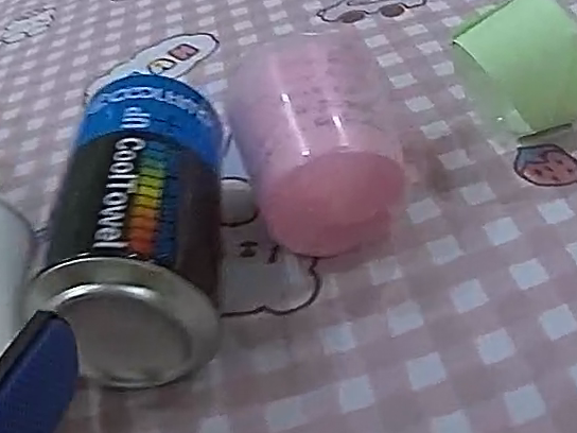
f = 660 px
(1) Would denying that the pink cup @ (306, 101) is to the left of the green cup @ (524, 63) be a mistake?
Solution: yes
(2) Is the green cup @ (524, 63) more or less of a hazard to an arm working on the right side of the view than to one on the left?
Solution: more
